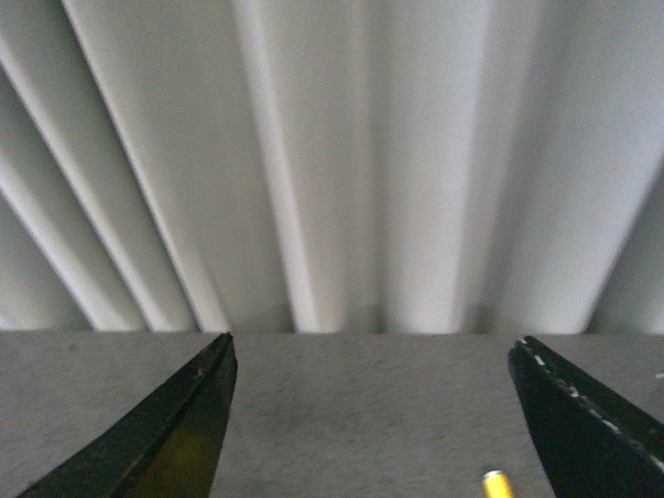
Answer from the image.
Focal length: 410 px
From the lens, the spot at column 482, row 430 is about 0.370 meters away.
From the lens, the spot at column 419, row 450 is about 0.362 meters away.
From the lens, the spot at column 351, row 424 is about 0.388 meters away.
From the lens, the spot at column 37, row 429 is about 0.411 meters away.
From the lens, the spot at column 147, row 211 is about 0.397 meters away.
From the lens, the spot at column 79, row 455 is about 0.062 meters away.
